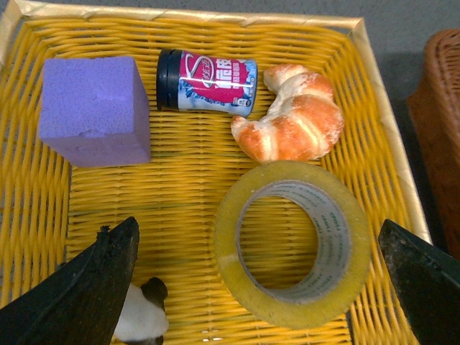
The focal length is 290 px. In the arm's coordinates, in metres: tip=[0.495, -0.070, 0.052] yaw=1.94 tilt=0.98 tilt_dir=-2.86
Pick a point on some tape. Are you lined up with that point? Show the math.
Tape: at (326, 292)
Going straight down, the gripper lands at: (226, 266)
Error right in the image ≈ 0.066 m
Error up in the image ≈ -0.014 m
Image right, in the arm's axes = (cos(yaw), sin(yaw)) = (cos(1.94), sin(1.94)) = (-0.361, 0.933)
Image up, in the arm's axes = (-sin(yaw), cos(yaw)) = (-0.933, -0.361)
Move = error right × image right + error up × image up = 0.066 × (-0.361, 0.933) + (-0.014) × (-0.933, -0.361) = (-0.011, 0.067) m
New position = tip + move = (0.495, -0.070) + (-0.011, 0.067) = (0.484, -0.003) m
Distance to move = √((-0.011)² + 0.067²) = 0.068 m
Lined up (within 0.02 m)? 0.068 ≥ 0.02, so no
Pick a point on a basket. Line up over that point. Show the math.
Basket: at (56, 204)
Going straight down, the gripper lands at: (226, 266)
Error right in the image ≈ -0.124 m
Error up in the image ≈ 0.045 m
Image right, in the arm's axes = (cos(yaw), sin(yaw)) = (cos(1.94), sin(1.94)) = (-0.361, 0.933)
Image up, in the arm's axes = (-sin(yaw), cos(yaw)) = (-0.933, -0.361)
Move = error right × image right + error up × image up = -0.124 × (-0.361, 0.933) + 0.045 × (-0.933, -0.361) = (0.003, -0.132) m
New position = tip + move = (0.495, -0.070) + (0.003, -0.132) = (0.498, -0.202) m
Distance to move = √(0.003² + (-0.132)²) = 0.132 m
Lined up before the move (within 0.02 m)? 0.132 ≥ 0.02, so no
